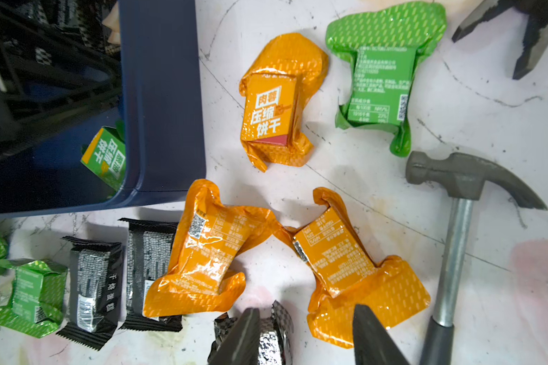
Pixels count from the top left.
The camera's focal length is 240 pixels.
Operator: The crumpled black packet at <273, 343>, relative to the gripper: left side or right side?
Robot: left
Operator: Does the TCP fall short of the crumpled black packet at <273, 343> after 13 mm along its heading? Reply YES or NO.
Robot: YES
